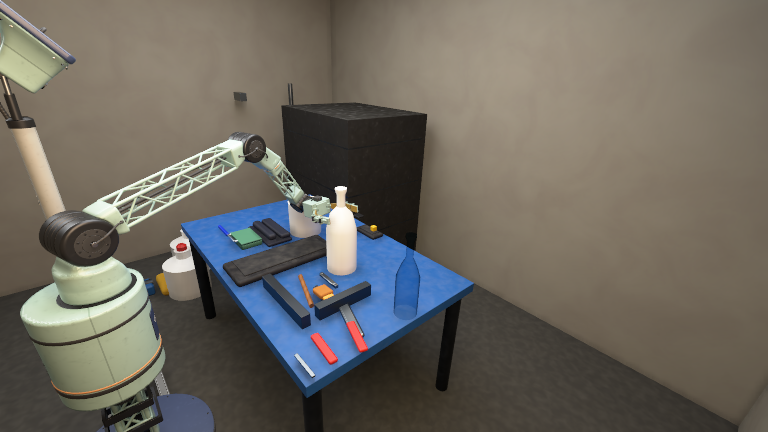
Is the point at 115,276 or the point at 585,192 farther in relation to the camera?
the point at 585,192

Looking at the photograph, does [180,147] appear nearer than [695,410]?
No

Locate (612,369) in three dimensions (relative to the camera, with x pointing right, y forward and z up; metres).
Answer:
(1.429, 2.118, -0.960)

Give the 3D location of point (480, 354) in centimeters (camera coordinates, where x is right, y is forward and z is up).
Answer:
(62.3, 218.9, -89.5)

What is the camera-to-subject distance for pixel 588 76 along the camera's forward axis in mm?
1929

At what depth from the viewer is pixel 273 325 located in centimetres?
134.2

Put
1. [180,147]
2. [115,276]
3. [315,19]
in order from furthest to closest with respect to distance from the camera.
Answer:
1. [315,19]
2. [180,147]
3. [115,276]

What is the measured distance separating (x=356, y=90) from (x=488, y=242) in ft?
6.64

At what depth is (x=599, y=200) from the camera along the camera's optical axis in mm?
2039

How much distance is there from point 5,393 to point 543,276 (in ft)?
10.72

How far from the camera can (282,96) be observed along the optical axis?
3446 mm

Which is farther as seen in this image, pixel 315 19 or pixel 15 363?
pixel 315 19

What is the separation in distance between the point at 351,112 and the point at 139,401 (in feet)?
6.89

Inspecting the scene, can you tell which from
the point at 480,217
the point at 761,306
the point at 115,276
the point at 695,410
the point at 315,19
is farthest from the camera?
the point at 315,19

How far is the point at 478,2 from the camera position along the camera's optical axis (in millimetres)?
2304

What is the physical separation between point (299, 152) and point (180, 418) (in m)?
1.96

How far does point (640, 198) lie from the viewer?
6.178 ft

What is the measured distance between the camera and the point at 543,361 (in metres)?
2.16

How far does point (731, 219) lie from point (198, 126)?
370.4cm

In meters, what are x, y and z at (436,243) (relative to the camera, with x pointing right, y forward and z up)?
(0.488, 3.149, -0.256)

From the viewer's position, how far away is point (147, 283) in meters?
2.59

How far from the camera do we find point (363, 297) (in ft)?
4.96

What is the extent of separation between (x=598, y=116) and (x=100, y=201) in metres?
2.34
